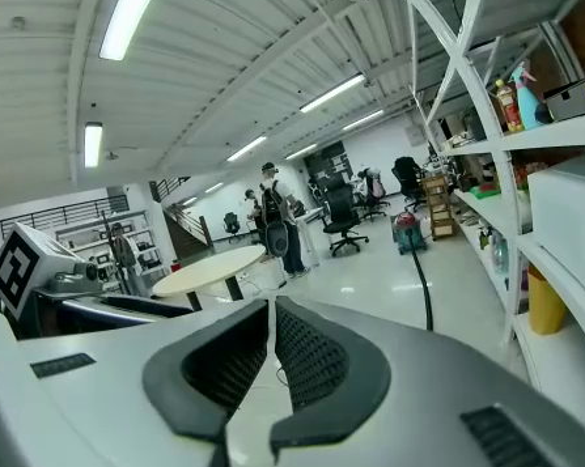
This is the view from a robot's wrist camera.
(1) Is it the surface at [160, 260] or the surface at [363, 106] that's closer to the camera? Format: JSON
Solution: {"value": "surface at [160, 260]"}
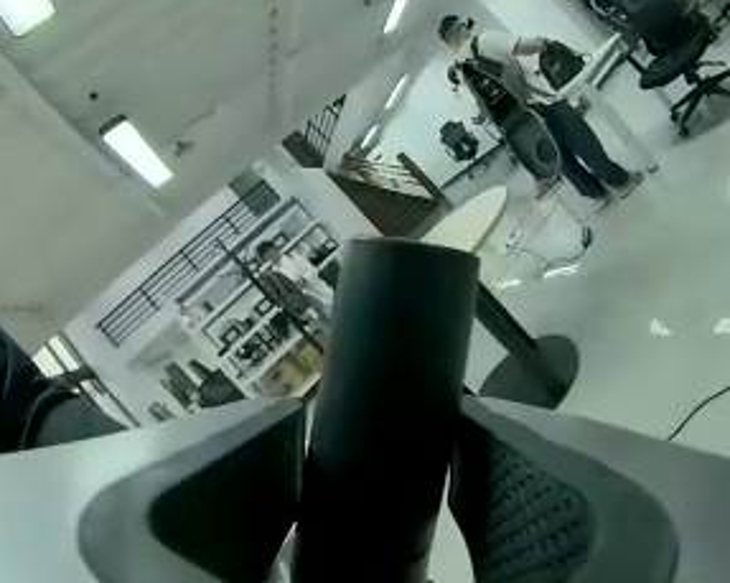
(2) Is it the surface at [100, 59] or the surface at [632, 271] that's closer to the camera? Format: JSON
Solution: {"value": "surface at [632, 271]"}
